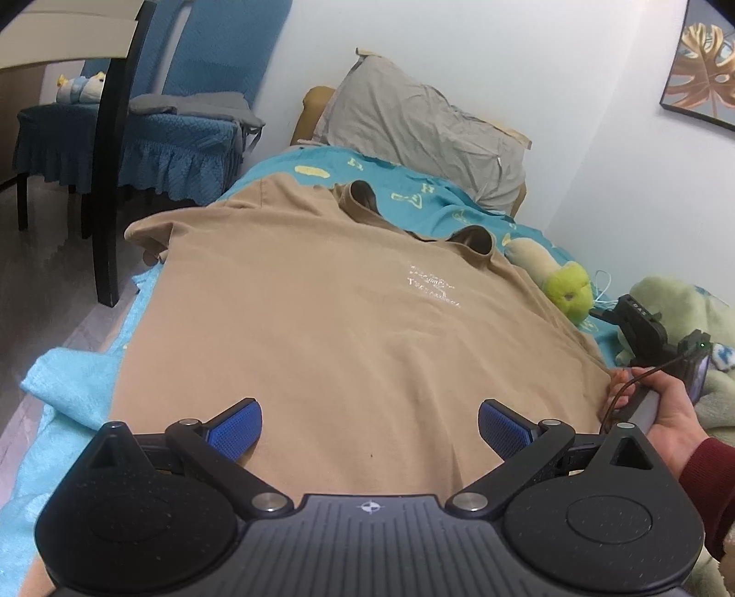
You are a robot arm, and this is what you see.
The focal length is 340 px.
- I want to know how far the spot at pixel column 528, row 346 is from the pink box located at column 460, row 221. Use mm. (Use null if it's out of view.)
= null
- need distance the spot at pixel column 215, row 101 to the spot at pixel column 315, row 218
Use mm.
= 902
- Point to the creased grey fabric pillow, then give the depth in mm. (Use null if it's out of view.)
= column 423, row 133, 903 mm
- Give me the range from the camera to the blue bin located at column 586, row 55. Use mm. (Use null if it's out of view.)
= null
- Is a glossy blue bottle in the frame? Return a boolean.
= False
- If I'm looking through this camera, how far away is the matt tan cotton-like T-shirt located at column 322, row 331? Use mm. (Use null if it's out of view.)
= 237
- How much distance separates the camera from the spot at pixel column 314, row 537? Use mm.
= 49
